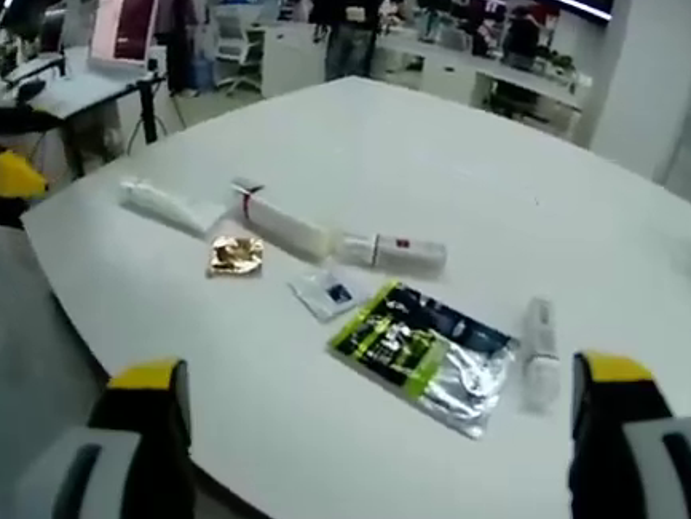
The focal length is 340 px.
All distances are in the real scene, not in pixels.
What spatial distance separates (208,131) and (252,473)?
0.64 m

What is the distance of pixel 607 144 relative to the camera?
188.9 cm

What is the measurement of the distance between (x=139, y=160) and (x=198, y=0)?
146.45 inches

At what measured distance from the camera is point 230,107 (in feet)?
8.90

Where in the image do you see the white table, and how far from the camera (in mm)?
(398, 467), 220 mm

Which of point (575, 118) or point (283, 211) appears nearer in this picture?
point (283, 211)

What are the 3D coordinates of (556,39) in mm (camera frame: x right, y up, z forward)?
(2964, 3053, 3271)

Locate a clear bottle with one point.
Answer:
(540, 353)

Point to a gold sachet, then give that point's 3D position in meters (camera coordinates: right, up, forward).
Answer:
(238,254), at (-0.124, 0.003, 0.375)

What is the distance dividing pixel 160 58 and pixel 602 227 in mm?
2362

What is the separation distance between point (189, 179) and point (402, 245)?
35.4cm

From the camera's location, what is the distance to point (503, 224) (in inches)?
18.64

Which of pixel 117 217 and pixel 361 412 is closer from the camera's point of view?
pixel 361 412

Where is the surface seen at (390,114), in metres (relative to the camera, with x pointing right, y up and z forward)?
(0.114, 0.380, 0.813)

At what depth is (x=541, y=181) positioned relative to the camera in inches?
24.20

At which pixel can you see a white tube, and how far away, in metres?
(169,208), 0.396 metres

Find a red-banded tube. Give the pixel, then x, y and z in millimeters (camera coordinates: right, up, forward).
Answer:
[284, 225], at (-72, 38, 391)

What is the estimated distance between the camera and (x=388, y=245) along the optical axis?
373mm

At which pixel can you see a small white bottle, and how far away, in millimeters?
(404,251), 369 millimeters

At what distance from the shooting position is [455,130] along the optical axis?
0.78 metres

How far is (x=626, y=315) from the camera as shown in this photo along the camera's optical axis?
336 millimetres

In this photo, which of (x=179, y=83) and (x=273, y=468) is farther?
(x=179, y=83)

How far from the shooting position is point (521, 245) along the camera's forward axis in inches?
17.32
